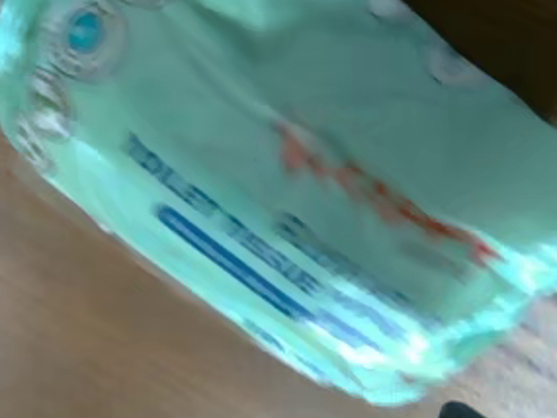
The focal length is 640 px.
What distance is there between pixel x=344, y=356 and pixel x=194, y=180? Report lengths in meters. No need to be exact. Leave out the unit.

0.04

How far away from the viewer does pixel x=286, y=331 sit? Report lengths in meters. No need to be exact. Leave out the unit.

0.12

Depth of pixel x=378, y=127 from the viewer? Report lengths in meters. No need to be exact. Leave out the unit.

0.11

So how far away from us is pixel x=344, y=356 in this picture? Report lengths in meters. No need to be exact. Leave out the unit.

0.11

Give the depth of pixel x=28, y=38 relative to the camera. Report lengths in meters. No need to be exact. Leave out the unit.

0.11

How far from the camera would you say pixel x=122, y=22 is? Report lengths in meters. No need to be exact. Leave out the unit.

0.10

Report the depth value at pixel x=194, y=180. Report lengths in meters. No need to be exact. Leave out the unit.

0.11

